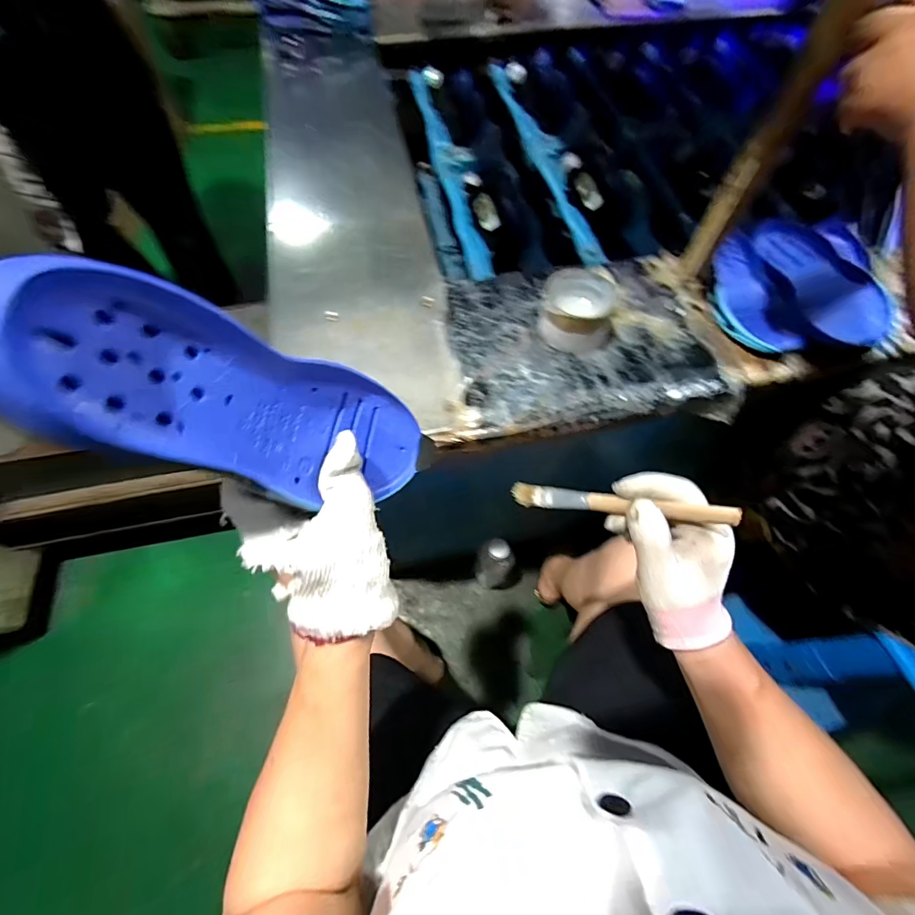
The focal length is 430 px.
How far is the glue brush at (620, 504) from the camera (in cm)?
30.3
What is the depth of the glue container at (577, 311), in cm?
50.9
